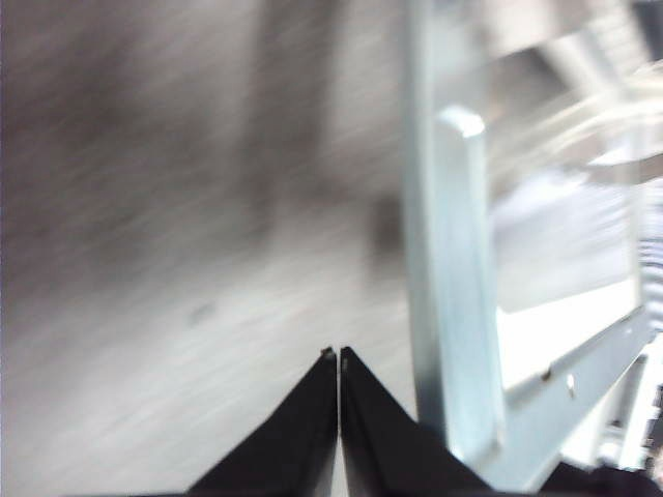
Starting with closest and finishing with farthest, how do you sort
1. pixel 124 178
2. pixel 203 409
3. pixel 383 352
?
pixel 124 178
pixel 203 409
pixel 383 352

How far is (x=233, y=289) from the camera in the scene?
6.05 inches

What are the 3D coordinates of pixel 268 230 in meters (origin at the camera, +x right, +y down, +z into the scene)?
(-0.024, -0.006, 0.160)

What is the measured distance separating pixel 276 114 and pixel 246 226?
37 millimetres

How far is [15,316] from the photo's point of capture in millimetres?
109

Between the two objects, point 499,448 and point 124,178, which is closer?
point 124,178

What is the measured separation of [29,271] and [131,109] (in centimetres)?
4.6

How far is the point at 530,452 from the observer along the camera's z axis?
0.632 feet

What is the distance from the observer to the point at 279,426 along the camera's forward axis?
82 millimetres

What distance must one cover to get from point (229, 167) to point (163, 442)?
3.46 inches

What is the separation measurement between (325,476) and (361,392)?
17 millimetres

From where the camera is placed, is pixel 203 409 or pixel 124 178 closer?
pixel 124 178

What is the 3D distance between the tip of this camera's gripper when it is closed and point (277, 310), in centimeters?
5.4

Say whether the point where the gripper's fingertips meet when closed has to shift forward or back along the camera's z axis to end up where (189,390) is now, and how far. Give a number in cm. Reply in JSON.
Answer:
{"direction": "forward", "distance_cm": 2.6}

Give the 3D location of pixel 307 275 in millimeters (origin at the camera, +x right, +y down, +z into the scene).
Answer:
(-12, 10, 180)

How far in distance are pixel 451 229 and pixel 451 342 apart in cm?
3.9

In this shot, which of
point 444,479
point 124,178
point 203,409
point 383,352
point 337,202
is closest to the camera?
point 444,479

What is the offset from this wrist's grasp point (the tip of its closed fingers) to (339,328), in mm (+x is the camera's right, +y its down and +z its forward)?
(-1, 5, 80)

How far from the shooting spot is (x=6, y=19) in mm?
95

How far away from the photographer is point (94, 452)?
0.13 m

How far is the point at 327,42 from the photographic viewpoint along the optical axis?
6.47 inches

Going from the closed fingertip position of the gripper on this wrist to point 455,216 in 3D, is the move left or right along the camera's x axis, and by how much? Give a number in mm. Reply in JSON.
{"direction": "right", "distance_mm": 40}

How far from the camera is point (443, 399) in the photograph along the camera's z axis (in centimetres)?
14.2

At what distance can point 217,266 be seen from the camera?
14.7cm

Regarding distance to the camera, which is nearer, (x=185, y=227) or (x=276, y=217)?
(x=185, y=227)

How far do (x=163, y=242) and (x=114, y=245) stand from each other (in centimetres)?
1.3

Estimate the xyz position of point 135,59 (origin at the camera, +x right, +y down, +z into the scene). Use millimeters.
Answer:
(-50, -47, 116)
